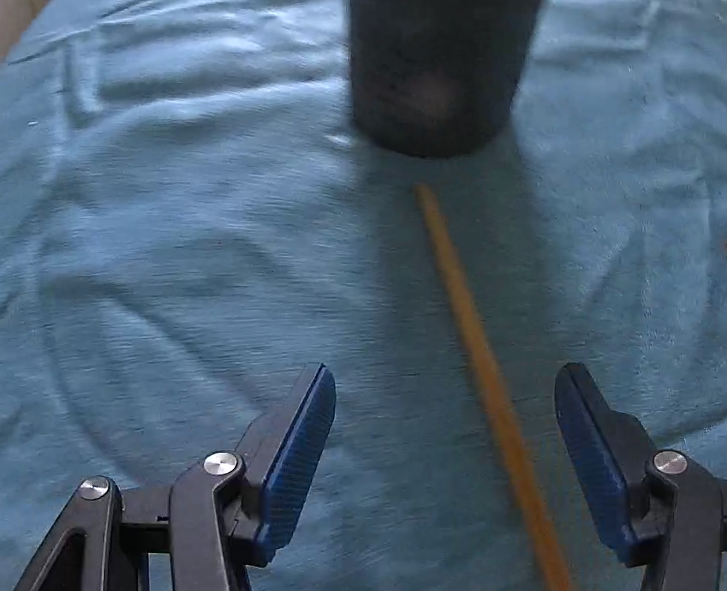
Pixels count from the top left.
Relative to the camera, the point at [140, 441] sits at a depth of 140 mm.
The range from the camera to the dark utensil holder near [442, 32] is 125 mm.
The point at [420, 138] has a depth from the camera of 172 mm.
The point at [492, 547] has a depth from the camera of 121 mm.
